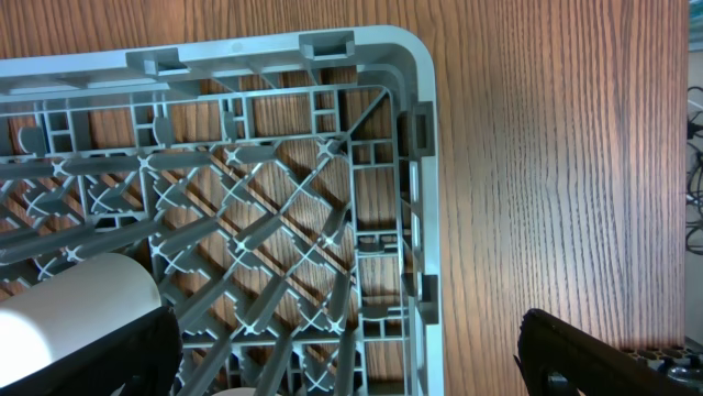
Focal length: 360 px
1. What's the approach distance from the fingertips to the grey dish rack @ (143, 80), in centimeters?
The grey dish rack @ (143, 80): 16.7 centimeters.
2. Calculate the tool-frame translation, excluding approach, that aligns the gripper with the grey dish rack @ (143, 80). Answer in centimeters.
You'd move 13.4 centimeters left and 4.4 centimeters up.
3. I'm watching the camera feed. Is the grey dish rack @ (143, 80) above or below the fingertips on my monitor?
The grey dish rack @ (143, 80) appears above the fingertips in the photo.
